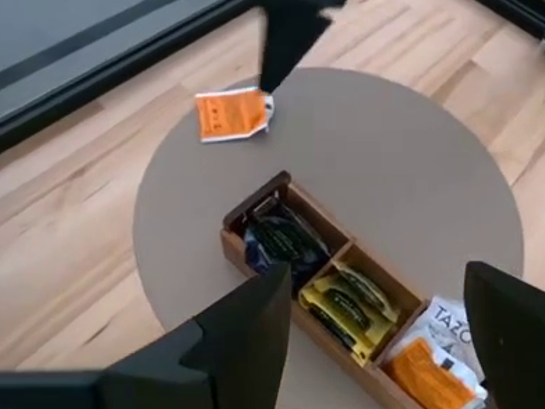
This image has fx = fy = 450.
depth difference (the point at x=87, y=46 farther than the point at x=241, y=176) - 127 cm
the point at x=324, y=282 camera range - 35 cm
distance the point at x=103, y=232 to the point at x=87, y=46 - 152 cm
